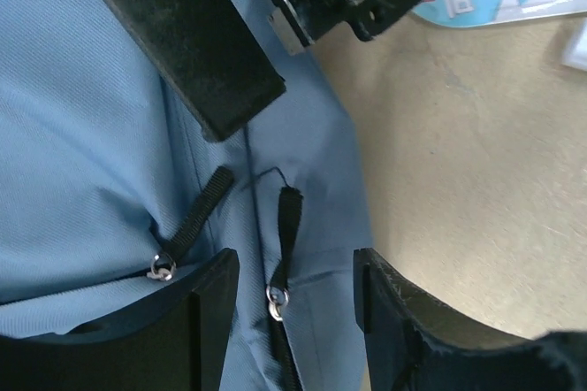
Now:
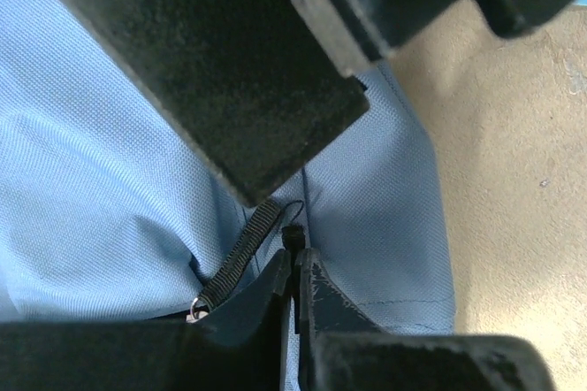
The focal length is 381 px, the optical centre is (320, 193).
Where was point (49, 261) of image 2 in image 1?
[9, 229]
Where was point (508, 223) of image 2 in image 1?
[410, 183]
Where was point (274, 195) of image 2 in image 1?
[226, 163]
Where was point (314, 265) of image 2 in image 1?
on the gripper
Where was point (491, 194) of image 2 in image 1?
[397, 162]
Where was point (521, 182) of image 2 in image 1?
[417, 151]
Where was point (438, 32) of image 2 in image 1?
[354, 40]
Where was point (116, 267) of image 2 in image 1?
[82, 231]
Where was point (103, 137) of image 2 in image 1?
[80, 109]
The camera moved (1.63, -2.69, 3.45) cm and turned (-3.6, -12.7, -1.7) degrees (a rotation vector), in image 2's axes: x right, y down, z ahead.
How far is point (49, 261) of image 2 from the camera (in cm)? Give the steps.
Same point in image 1: (9, 229)
Lens distortion: small
Corrected for the turn = (9, 229) rotated by (3.6, 12.7, 1.7) degrees = (130, 195)
Parallax in x = 130 - 49 = 81 px
Pixels from centre = 130 - 320 = -190 px
Depth = (focal length * move right - pixels from centre * move ahead) / parallax = (381 * 1.63 - (-190) * 3.45) / 81 = (621.03 - (-655.5)) / 81 = 1276.53 / 81 = 15.8 cm
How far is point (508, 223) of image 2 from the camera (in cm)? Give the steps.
Same point in image 1: (410, 183)
Lens distortion: small
Corrected for the turn = (410, 183) rotated by (3.6, 12.7, 1.7) degrees = (507, 161)
Parallax in y = 161 - 223 = -62 px
Pixels from centre = 161 - 193 = -32 px
Depth = (focal length * move down - pixels from centre * move ahead) / parallax = (381 * (-2.69) - (-32) * 3.45) / (-62) = (-1024.89 - (-110.4)) / (-62) = -914.49 / (-62) = 14.7 cm
